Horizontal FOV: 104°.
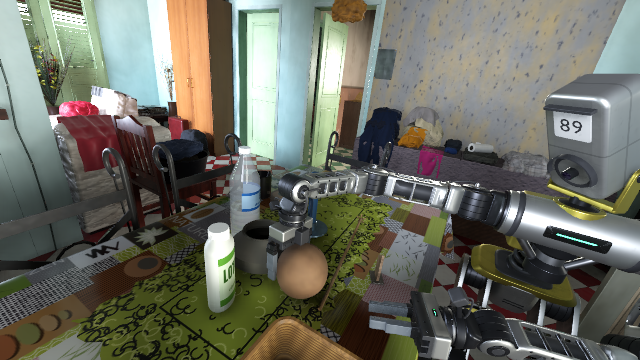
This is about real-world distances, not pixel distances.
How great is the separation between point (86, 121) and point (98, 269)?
1625 millimetres

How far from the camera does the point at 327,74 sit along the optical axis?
11.529ft

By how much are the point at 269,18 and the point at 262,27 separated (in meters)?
0.164

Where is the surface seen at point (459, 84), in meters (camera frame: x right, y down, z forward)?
(1.336, -0.915, 2.430)

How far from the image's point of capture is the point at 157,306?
1.876 feet

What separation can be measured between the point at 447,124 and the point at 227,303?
2.637 meters

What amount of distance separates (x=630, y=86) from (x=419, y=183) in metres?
0.430

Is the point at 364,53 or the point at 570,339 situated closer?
the point at 570,339

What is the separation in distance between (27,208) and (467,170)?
3171 mm

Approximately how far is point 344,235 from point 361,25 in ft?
16.621

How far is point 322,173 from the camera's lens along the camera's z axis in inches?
26.88

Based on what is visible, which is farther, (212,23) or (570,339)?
(212,23)

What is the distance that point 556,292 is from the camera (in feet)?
2.605

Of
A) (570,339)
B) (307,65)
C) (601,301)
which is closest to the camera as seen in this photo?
(570,339)

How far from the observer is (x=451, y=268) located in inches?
78.92

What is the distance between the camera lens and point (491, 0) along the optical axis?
2157mm

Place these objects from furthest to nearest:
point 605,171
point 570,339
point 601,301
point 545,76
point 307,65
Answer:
point 307,65 → point 545,76 → point 601,301 → point 605,171 → point 570,339

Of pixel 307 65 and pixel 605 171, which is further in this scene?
pixel 307 65

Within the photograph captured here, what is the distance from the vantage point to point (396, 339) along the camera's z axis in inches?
21.99

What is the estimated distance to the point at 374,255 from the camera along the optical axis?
827 millimetres

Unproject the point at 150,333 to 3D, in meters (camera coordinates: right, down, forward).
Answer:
(-0.343, 0.311, 0.513)

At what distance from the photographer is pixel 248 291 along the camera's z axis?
63.7cm

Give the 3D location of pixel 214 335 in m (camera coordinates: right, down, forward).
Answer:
(-0.217, 0.321, 0.523)
